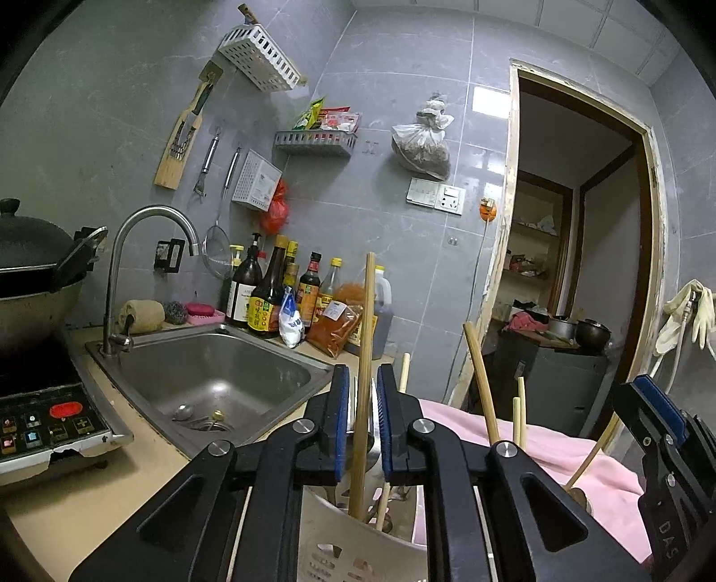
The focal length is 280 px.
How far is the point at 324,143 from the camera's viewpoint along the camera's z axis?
73.2 cm

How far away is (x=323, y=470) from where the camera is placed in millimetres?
65

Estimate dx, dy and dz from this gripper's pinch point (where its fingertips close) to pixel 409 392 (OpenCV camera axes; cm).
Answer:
(15.4, 24.3, 67.4)

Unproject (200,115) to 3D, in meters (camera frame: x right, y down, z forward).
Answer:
(-0.382, -0.449, 0.464)

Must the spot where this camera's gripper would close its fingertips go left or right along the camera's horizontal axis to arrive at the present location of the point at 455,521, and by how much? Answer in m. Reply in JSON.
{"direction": "right", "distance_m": 0.021}

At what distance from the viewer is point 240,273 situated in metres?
0.698

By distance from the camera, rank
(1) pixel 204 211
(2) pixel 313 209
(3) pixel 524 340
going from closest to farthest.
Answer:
1. (1) pixel 204 211
2. (2) pixel 313 209
3. (3) pixel 524 340

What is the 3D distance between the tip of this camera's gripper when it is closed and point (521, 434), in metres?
0.113

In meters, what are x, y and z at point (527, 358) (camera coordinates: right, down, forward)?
(0.778, 0.262, 1.085)

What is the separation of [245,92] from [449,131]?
64.5cm

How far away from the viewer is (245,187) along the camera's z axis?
0.682 m

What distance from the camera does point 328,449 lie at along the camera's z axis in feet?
0.237

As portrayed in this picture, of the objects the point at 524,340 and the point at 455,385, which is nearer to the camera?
the point at 455,385

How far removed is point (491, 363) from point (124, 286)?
1.772 m

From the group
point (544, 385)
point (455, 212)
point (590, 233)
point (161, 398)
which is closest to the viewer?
point (161, 398)

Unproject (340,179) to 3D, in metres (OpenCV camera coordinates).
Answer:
(-0.063, -0.401, 0.836)

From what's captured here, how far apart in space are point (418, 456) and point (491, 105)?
105.7 centimetres

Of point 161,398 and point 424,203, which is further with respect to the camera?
point 424,203

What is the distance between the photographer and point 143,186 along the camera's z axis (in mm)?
414

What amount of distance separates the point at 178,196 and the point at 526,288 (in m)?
2.208

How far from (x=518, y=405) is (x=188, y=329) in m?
0.654

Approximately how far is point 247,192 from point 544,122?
195.1 centimetres

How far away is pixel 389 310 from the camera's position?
740 mm

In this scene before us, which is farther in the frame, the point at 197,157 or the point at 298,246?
the point at 298,246

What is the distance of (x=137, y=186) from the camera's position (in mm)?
399

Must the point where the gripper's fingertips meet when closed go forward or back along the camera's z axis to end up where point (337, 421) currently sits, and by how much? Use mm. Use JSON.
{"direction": "back", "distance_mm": 47}

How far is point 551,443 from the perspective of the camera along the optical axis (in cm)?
35.8
